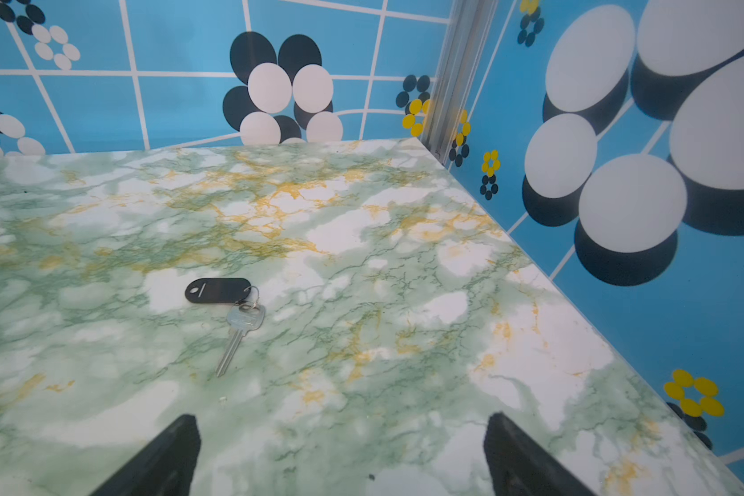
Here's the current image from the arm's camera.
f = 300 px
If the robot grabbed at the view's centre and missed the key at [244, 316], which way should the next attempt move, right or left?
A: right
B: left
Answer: B: left
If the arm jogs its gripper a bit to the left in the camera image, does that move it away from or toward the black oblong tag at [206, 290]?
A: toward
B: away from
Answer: A: toward
